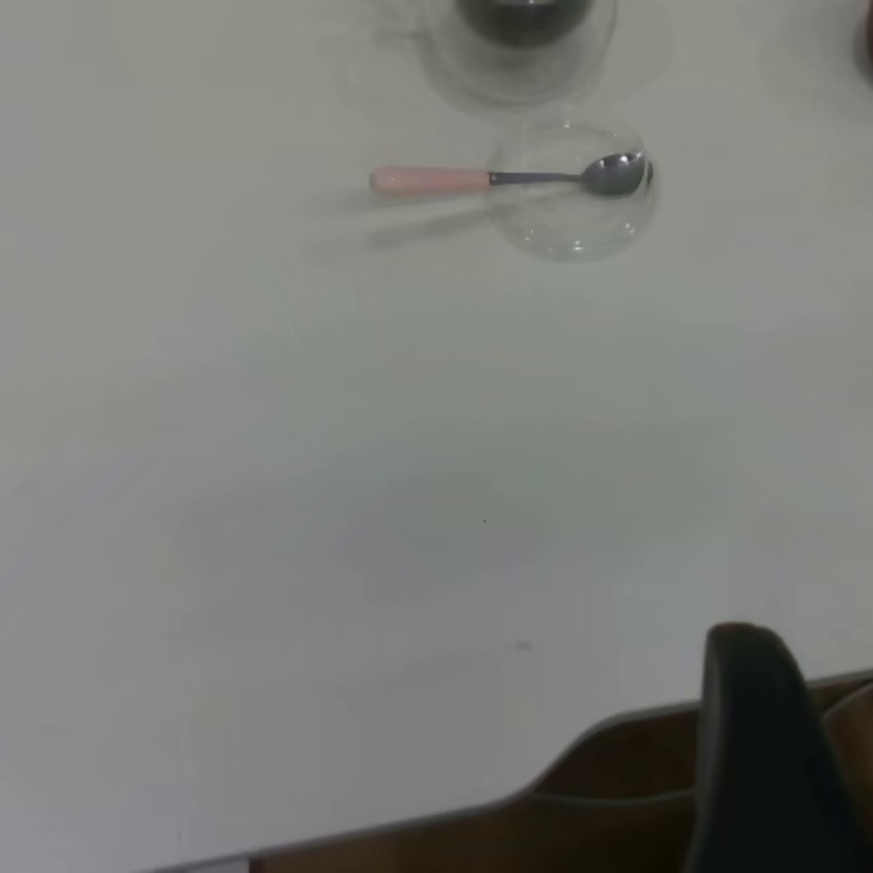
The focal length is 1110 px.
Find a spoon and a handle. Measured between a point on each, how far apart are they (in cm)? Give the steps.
Spoon: pixel (610, 177), depth ≈ 57.2 cm
Handle: pixel (391, 180), depth ≈ 56.9 cm
Gap in the image plane ≈ 11.1 cm
Depth gap = 57.2 - 56.9 = 0.3 cm
Straight-line distance = √(gap in the image plane² + depth gap²) = √(11.1² + 0.3²) = 11.1 cm
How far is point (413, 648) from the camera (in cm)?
47.1
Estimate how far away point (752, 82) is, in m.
0.603
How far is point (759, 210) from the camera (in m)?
0.569
